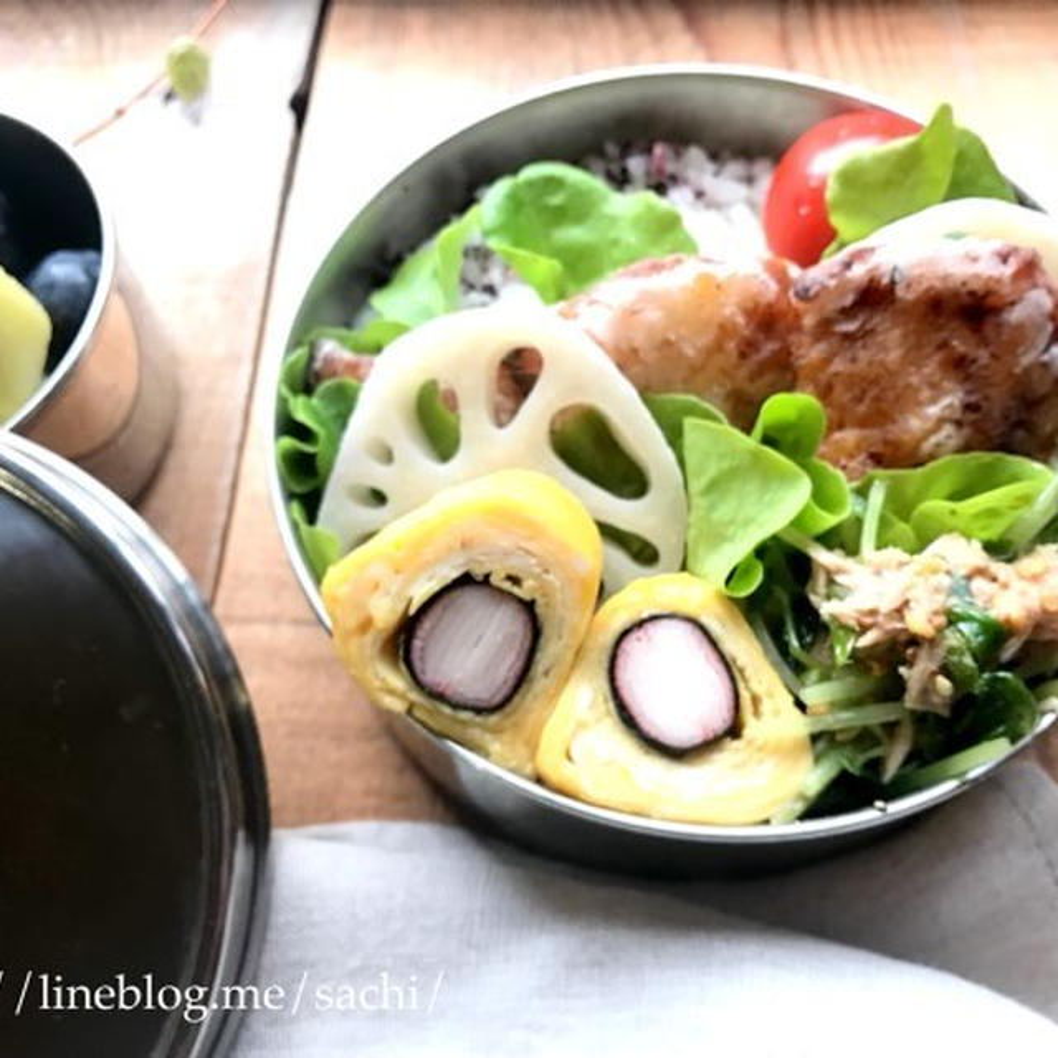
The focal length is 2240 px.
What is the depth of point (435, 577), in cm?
31.3
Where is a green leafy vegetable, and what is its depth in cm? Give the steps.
Pixel: (576, 228)
Edge pixels: (483, 219), (691, 238)
Size in pixels = sqrt((691 - 483)^2 + (238 - 219)^2) = 209 px
Actual size: about 3.5 cm
Distance = focal length * actual size / size in pixels = 2240 * 3.5 / 209 = 37.5 cm
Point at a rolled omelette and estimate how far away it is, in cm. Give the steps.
Pixel: (473, 609)
Edge pixels: (404, 711), (556, 483)
Size in pixels = sqrt((556 - 404)^2 + (711 - 483)^2) = 274 px
Actual size: about 3.9 cm
Distance = focal length * actual size / size in pixels = 2240 * 3.9 / 274 = 31.9 cm
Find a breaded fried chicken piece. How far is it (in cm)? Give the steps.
Pixel: (695, 329)
Edge pixels: (562, 303), (789, 349)
Size in pixels = sqrt((789 - 562)^2 + (349 - 303)^2) = 232 px
Actual size: about 3.5 cm
Distance = focal length * actual size / size in pixels = 2240 * 3.5 / 232 = 33.8 cm
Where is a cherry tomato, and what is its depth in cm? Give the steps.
Pixel: (810, 176)
Edge pixels: (771, 248), (868, 111)
Size in pixels = sqrt((868 - 771)^2 + (248 - 111)^2) = 168 px
Actual size: about 2.8 cm
Distance = focal length * actual size / size in pixels = 2240 * 2.8 / 168 = 37.3 cm
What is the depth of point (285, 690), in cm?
36.4
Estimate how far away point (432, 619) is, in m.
0.32
